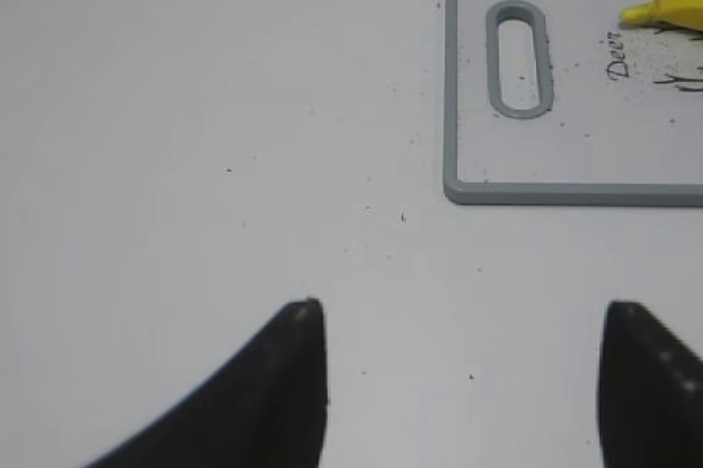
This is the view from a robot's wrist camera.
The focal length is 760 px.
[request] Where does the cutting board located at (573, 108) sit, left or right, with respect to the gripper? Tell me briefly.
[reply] Right, judging by the image.
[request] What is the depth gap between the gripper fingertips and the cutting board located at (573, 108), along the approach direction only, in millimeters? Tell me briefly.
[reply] 343 mm.
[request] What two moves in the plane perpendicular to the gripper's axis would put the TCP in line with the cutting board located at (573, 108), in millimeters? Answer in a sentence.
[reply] Move 72 mm to the right and 62 mm down.
